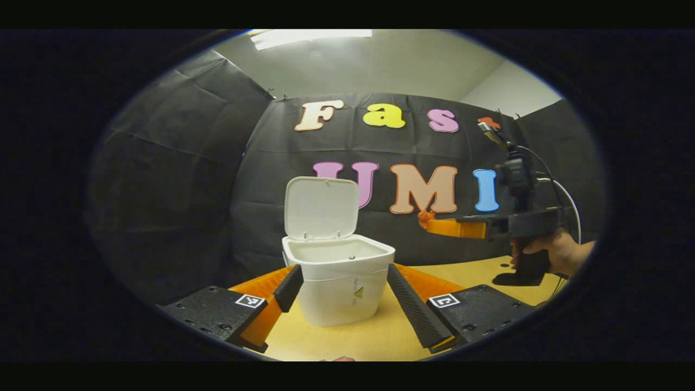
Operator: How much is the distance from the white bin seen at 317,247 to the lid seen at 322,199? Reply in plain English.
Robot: Straight-line distance, the white bin seen at 317,247 to the lid seen at 322,199: 14.4 centimeters.
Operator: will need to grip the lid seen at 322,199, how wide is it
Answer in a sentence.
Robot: Measured across, the lid seen at 322,199 comes to 19.6 centimeters.
